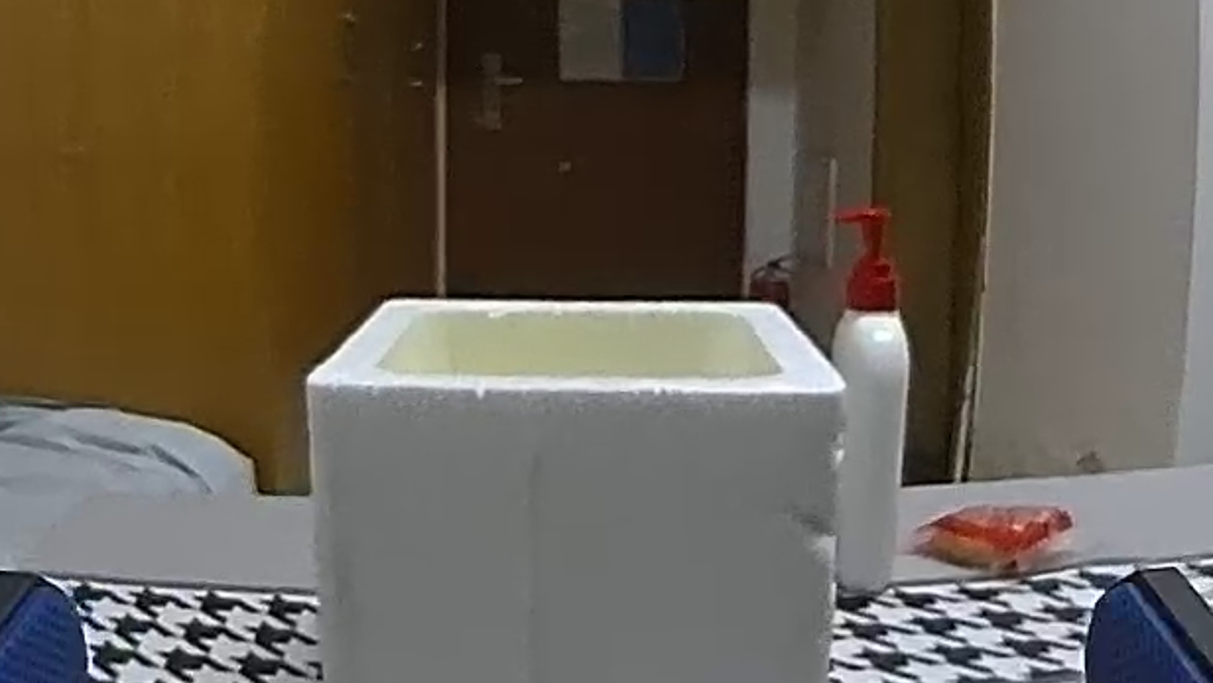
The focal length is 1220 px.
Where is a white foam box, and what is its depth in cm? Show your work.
Position in the image: (568, 510)
Opposite edges: (318, 553), (830, 556)
Size in the image = √((830 - 318)² + (556 - 553)²) = 512 px
Real size ≈ 17.4 cm
Depth = focal length · real size / size in the image = 1220 · 17.4 / 512 = 41.5 cm
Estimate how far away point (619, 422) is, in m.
0.390
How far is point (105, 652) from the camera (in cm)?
52.0
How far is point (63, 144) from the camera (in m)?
1.592
